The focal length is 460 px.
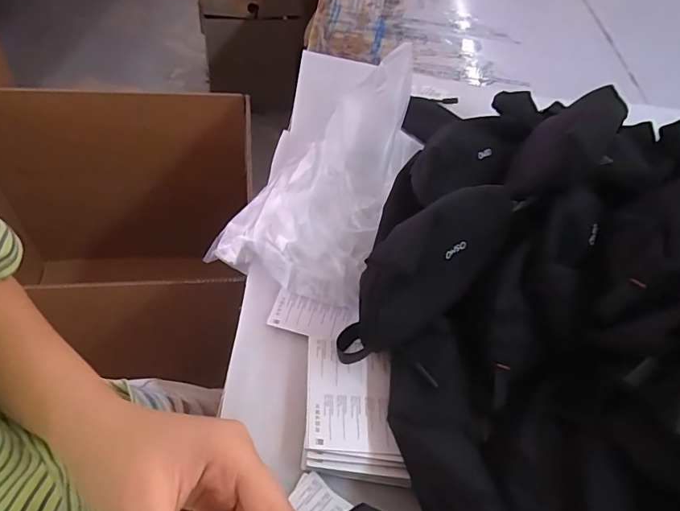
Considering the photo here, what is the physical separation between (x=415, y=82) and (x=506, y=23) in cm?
33.6

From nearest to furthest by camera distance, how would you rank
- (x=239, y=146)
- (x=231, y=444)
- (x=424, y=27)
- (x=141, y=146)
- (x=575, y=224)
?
1. (x=231, y=444)
2. (x=575, y=224)
3. (x=424, y=27)
4. (x=239, y=146)
5. (x=141, y=146)

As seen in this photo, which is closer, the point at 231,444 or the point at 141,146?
the point at 231,444

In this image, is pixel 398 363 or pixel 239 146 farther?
pixel 239 146

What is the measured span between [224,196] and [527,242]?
3.159ft

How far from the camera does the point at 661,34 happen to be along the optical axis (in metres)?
1.170

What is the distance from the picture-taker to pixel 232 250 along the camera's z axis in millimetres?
490

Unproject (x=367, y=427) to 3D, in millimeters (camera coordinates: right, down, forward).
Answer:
(21, 140, 382)

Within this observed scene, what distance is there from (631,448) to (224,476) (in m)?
0.318

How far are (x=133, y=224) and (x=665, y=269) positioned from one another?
1.325m

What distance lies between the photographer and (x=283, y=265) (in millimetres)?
461

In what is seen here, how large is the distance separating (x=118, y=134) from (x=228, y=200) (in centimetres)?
35.7

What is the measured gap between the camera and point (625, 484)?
36.0cm

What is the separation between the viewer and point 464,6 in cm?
100.8

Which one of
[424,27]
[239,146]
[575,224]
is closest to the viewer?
[575,224]

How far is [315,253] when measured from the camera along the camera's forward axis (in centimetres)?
46.2

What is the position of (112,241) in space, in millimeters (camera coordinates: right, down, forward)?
(-708, -45, 1383)

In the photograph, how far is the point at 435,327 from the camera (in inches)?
15.58

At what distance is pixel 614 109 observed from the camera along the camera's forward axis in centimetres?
48.4

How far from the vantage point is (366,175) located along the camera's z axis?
57.4 centimetres

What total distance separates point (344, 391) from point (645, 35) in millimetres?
1268

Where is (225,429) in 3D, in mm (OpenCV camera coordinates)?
(-52, 78, 207)

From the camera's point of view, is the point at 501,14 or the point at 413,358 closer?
the point at 413,358
